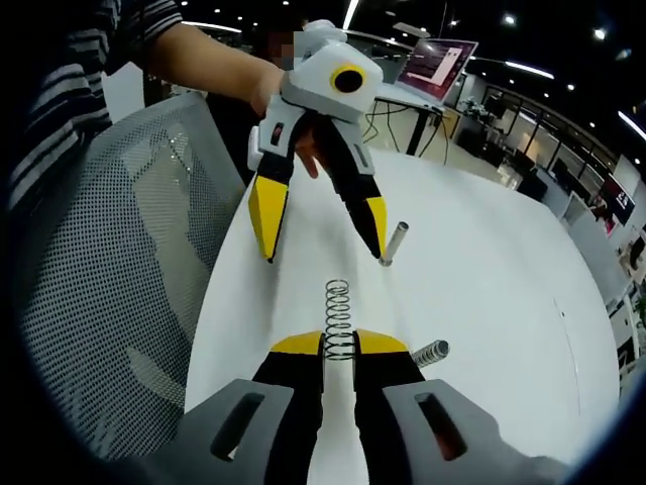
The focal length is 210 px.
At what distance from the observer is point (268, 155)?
130mm

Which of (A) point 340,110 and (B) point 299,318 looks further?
(B) point 299,318

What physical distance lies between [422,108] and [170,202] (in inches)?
22.42

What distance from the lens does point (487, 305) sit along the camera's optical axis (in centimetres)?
21.6

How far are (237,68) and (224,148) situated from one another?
0.401 ft

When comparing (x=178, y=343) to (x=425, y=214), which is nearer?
(x=178, y=343)

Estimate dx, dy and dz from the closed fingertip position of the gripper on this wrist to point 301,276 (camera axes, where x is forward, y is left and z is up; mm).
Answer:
(89, 34, 24)

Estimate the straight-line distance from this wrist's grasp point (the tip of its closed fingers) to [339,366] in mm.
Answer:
53

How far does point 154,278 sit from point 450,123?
560.7cm

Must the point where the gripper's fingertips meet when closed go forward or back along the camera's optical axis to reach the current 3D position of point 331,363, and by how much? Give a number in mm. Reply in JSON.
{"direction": "forward", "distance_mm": 31}

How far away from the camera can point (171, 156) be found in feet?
0.580

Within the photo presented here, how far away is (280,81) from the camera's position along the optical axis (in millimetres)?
164

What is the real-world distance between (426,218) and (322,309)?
232 millimetres

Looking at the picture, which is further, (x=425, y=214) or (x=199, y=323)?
(x=425, y=214)

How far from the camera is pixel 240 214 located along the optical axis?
0.263 meters

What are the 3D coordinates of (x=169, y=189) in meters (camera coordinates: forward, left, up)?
(0.179, 0.175, 0.054)

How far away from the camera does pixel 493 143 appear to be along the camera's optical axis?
3612mm

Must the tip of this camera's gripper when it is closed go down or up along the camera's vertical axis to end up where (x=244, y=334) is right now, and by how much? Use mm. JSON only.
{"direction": "down", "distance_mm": 21}

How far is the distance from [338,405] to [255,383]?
117 mm

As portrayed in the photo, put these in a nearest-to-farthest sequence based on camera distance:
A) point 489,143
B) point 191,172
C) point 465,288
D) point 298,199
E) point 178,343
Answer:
point 178,343 < point 191,172 < point 465,288 < point 298,199 < point 489,143

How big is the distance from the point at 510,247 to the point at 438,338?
0.300m

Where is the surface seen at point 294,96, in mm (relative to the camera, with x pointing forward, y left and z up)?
(140, 29, 113)

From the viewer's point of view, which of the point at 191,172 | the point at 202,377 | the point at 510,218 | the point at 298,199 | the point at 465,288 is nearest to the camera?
the point at 202,377

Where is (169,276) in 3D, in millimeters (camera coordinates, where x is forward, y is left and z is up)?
(170, 164, -38)

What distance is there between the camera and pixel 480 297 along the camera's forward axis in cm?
22.5

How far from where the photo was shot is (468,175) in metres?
0.528

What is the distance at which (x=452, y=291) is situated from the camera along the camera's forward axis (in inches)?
8.92
